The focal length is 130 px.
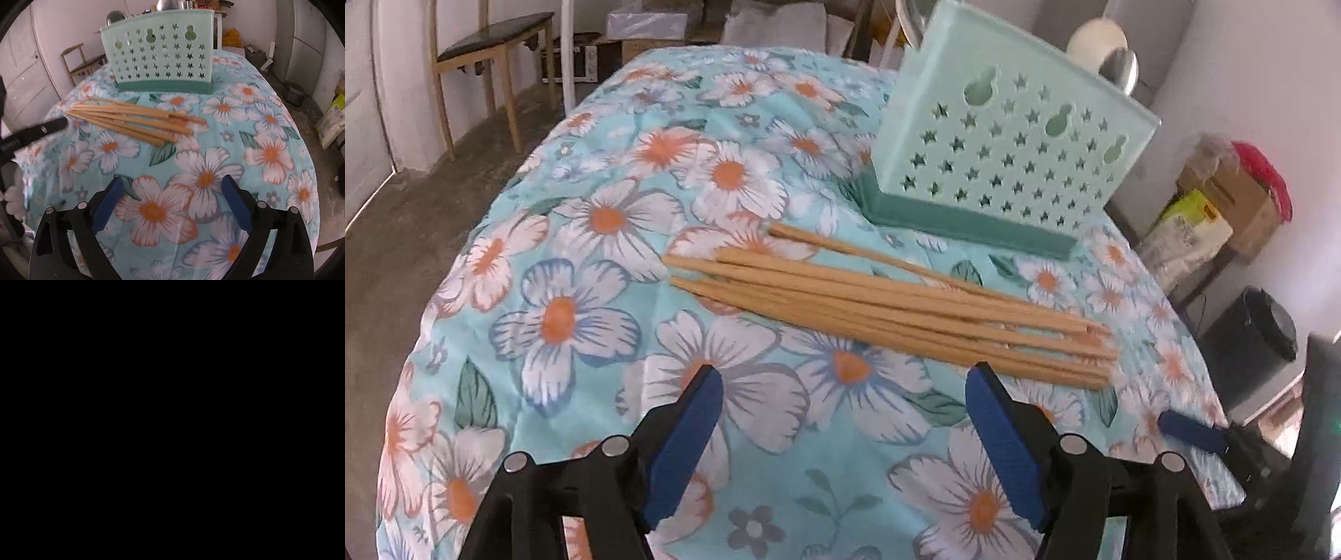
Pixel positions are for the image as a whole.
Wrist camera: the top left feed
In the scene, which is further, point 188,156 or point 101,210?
point 188,156

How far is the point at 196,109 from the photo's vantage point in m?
0.178

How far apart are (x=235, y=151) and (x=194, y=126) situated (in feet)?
0.188

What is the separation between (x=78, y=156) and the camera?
141 mm

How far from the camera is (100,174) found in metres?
0.125

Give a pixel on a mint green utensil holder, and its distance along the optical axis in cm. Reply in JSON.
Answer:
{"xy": [161, 58], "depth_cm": 17.8}

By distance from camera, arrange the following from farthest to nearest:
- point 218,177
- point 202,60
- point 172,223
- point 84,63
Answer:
1. point 84,63
2. point 202,60
3. point 218,177
4. point 172,223

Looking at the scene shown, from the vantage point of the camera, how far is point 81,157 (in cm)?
13.9

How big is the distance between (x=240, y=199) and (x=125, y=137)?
0.455ft

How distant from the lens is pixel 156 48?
16.6cm

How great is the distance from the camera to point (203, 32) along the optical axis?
131 millimetres

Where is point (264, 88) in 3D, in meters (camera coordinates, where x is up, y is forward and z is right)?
(0.108, 0.202, 0.188)

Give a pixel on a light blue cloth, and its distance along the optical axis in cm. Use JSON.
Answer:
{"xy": [216, 133], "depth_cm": 14.6}

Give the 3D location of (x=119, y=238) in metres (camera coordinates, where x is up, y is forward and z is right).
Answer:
(-0.081, 0.084, -0.043)

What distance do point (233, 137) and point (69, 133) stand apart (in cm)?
24.2

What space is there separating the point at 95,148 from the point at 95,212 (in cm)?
10.3

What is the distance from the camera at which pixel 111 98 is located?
219 mm

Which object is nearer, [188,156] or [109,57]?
[188,156]

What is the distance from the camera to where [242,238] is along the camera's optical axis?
7.5 centimetres

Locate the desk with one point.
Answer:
(280, 194)
